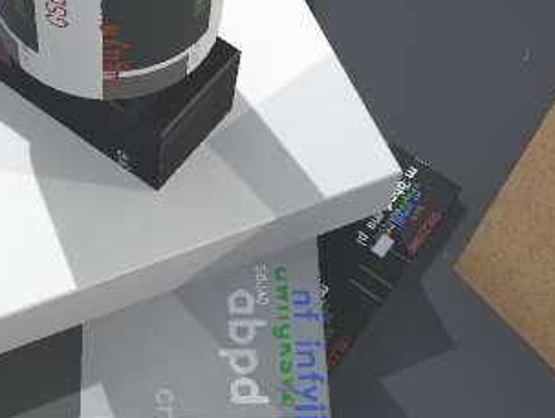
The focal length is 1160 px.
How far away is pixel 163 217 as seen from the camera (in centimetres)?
37.6

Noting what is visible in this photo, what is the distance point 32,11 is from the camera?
31.5 cm

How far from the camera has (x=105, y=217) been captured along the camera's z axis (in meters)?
0.373

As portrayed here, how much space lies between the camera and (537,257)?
40.4 cm

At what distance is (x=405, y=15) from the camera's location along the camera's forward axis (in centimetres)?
50.7

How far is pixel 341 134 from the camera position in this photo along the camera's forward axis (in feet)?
1.309

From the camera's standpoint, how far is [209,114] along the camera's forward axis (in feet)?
1.241
